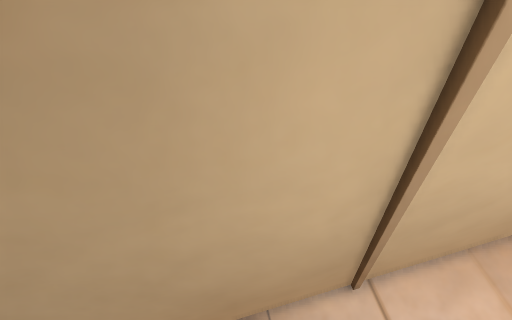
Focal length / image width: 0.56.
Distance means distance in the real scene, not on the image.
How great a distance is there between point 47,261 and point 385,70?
0.45m

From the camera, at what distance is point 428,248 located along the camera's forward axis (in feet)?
2.73

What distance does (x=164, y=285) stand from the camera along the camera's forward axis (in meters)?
0.54

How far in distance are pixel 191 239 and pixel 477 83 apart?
1.260ft

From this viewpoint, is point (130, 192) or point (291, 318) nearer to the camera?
point (130, 192)

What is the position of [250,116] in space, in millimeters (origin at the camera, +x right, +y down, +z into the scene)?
(-5, -39, 260)

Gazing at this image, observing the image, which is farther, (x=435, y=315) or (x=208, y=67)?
(x=435, y=315)

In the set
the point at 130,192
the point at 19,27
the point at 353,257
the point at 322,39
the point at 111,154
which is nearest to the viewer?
the point at 19,27

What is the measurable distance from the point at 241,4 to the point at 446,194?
523mm

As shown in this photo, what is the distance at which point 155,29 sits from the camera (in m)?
0.18

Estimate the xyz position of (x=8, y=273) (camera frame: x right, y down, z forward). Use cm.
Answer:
(-31.5, 14.4, 37.0)

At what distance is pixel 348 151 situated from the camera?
34.2cm

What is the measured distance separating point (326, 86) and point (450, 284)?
0.98 metres

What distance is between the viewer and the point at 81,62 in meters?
0.19

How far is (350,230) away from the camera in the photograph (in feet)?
1.82

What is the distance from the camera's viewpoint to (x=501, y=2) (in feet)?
0.70

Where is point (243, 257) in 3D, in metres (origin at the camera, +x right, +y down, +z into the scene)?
(-0.023, 0.177, 0.528)

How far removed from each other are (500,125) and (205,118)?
388 millimetres

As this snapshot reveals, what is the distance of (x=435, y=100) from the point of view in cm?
30.7

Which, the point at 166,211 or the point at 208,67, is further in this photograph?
the point at 166,211

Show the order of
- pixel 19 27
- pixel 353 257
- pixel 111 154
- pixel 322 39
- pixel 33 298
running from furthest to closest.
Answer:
pixel 353 257 → pixel 33 298 → pixel 111 154 → pixel 322 39 → pixel 19 27

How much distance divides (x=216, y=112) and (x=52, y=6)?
4.92 inches

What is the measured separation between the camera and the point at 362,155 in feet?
1.17
